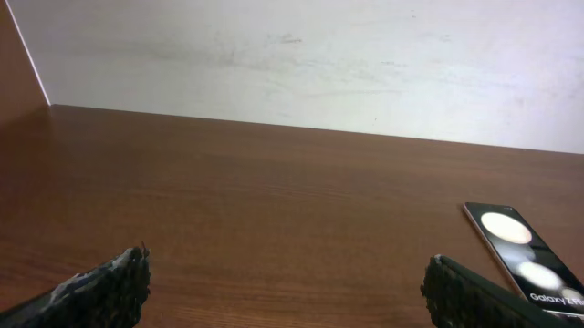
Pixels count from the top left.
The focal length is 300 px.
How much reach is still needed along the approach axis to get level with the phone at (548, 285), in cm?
14.8cm
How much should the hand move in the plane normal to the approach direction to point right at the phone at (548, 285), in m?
right 0.265m; down 0.174m
